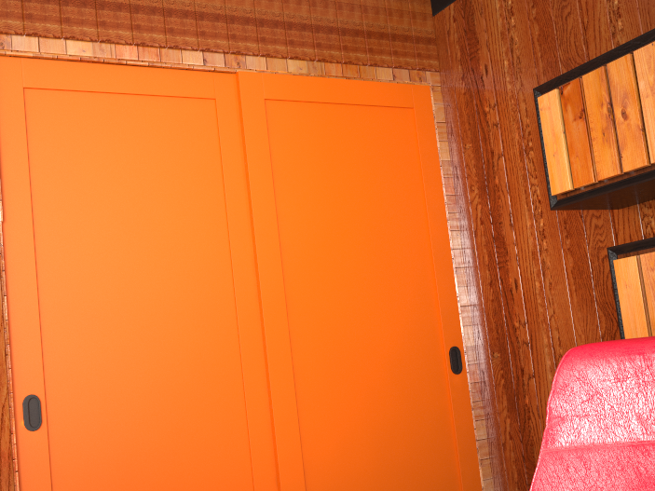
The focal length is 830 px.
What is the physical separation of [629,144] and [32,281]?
1.84 metres

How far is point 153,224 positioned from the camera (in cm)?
285

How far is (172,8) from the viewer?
2.97 m

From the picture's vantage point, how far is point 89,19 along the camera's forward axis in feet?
9.26

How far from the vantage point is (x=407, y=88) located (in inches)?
135

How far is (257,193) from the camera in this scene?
9.90 ft

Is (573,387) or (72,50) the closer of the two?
(573,387)

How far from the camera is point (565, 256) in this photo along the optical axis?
2.90 m

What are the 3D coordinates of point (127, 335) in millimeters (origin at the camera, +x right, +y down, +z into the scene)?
(-664, 300, 2747)

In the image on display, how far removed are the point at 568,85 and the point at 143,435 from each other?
1735mm

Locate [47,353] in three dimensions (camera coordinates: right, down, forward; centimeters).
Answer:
(-88, 34, 262)

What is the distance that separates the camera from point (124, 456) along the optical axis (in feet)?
8.77

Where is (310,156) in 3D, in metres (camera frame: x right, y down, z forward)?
(-0.06, -0.34, 3.16)

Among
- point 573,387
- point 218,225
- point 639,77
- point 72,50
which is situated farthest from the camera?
point 218,225

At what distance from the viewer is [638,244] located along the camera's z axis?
7.38ft

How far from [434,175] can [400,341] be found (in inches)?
28.0

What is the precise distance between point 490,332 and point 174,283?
1262 mm

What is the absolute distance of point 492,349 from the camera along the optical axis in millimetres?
3259

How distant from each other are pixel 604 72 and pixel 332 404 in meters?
1.49

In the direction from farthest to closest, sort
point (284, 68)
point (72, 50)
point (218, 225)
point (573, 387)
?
point (284, 68), point (218, 225), point (72, 50), point (573, 387)

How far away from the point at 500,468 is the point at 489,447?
0.09 metres

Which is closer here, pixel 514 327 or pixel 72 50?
pixel 72 50

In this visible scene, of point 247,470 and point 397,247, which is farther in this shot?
point 397,247
